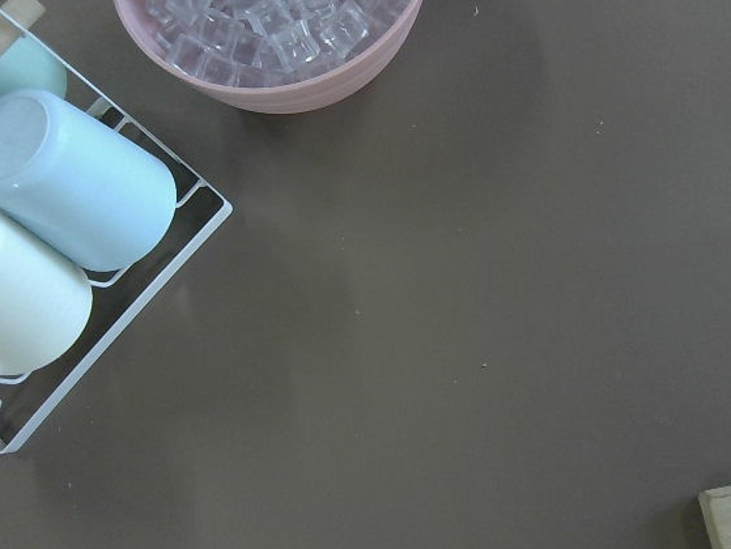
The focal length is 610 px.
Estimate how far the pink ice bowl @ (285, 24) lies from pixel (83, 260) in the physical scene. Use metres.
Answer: 0.189
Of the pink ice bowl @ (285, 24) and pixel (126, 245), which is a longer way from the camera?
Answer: pink ice bowl @ (285, 24)
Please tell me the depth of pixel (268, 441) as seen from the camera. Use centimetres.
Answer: 40.1
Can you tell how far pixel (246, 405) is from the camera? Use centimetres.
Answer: 40.8
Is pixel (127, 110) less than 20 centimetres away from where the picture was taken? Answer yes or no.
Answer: No.
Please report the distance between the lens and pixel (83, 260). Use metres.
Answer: 0.334
